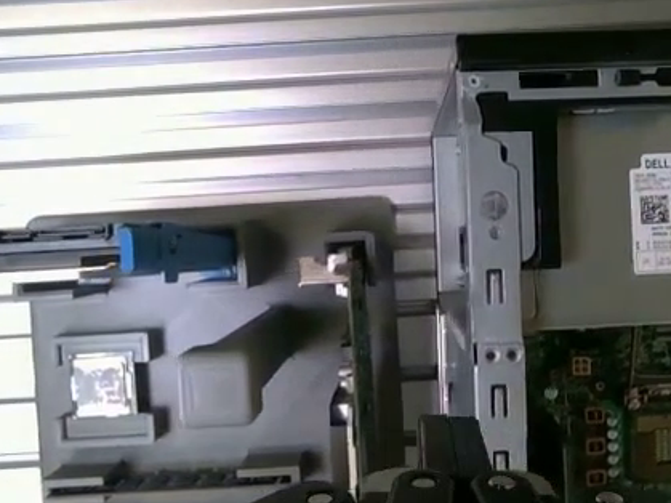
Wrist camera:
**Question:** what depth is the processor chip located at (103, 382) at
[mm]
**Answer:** 361

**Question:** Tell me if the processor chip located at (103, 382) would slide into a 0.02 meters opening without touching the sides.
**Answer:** No

